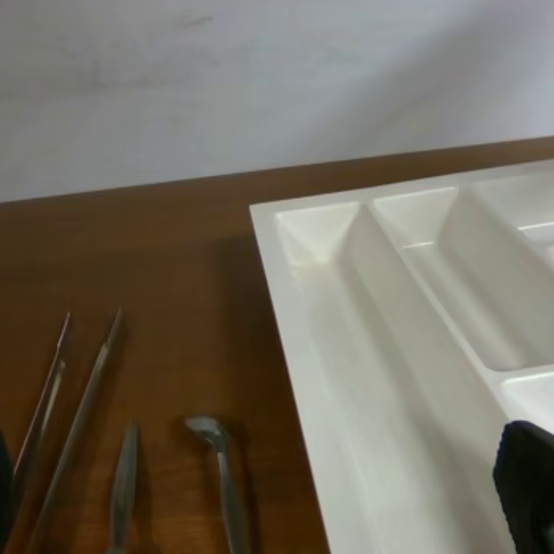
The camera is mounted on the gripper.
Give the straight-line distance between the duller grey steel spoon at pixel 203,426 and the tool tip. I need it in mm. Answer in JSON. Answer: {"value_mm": 215}
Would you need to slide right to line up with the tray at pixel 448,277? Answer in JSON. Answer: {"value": true}
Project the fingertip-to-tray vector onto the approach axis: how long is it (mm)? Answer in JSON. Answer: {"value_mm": 288}
